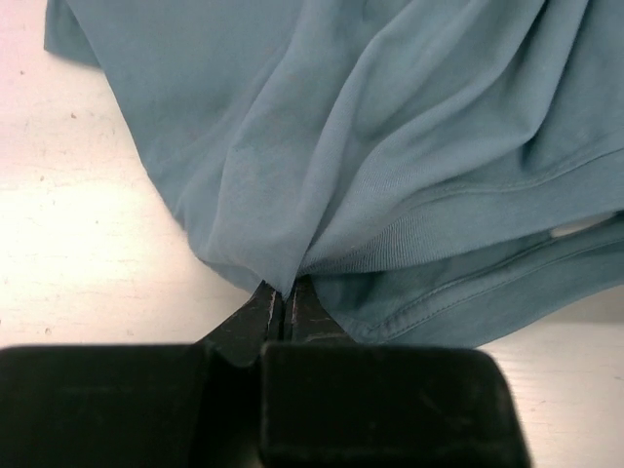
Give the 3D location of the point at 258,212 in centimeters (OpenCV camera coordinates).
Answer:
(-1.7, -1.0, 14.4)

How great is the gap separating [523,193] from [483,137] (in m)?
0.032

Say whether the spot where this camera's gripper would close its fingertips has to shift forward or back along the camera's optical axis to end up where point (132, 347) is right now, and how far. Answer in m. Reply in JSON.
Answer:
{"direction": "back", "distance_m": 0.115}

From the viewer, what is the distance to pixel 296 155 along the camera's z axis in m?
0.155

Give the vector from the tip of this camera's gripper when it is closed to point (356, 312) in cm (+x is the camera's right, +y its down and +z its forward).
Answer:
(3.0, 1.9, 3.5)

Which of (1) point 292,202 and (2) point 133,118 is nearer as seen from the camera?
(1) point 292,202

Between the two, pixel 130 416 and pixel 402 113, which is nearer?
pixel 130 416

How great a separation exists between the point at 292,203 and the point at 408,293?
0.253 feet

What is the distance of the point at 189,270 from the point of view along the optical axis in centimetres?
21.9

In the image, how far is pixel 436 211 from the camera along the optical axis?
0.160 meters

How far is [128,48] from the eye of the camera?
0.723 feet

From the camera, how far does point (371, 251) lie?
0.155 meters

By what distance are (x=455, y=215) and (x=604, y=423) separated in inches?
5.27

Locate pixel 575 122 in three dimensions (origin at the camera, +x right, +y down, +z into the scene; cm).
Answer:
(11.8, -5.0, 16.4)

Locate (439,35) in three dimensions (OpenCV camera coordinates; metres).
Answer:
(0.055, -0.082, 0.155)

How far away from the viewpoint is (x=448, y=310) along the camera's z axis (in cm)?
17.9

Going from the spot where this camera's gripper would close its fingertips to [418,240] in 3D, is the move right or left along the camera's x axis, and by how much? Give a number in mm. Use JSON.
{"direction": "right", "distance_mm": 53}

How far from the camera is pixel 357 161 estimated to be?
0.154 meters

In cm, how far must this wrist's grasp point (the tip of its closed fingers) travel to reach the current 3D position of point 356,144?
6.1

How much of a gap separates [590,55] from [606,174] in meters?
0.053

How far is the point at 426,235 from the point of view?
0.159 m

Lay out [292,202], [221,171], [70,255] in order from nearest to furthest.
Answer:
[292,202], [221,171], [70,255]

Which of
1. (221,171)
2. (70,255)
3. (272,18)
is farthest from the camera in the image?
(70,255)

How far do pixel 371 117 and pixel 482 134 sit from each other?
4.7 centimetres

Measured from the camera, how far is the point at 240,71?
20.6 centimetres

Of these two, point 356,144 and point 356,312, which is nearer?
point 356,144

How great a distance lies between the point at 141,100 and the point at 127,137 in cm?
2.6
